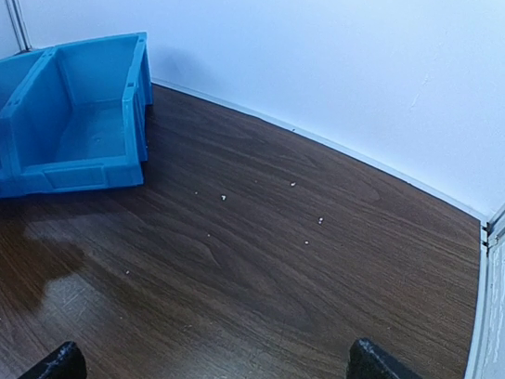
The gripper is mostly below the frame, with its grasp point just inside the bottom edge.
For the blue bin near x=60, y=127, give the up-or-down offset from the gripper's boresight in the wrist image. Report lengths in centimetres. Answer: Up 0.8 centimetres
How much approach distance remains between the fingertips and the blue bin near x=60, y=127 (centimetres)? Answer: 37.6 centimetres
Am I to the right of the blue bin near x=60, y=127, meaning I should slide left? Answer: Yes
